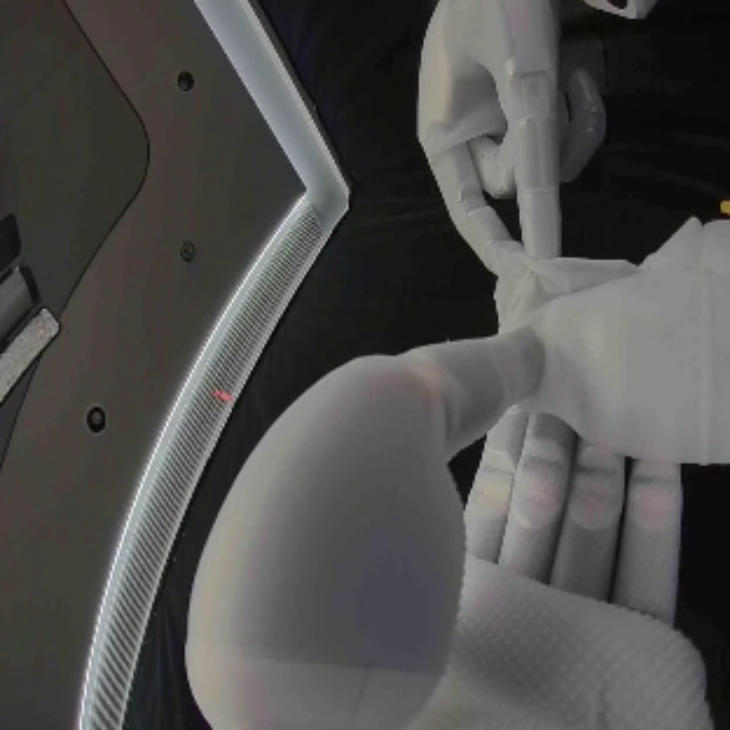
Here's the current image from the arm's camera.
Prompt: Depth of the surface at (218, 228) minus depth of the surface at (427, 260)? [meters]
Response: 0.20 m

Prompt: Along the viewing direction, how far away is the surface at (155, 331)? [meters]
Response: 1.18 m

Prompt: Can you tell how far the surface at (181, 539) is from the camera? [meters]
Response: 1.22 m

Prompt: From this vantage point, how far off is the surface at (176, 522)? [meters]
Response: 1.22 m

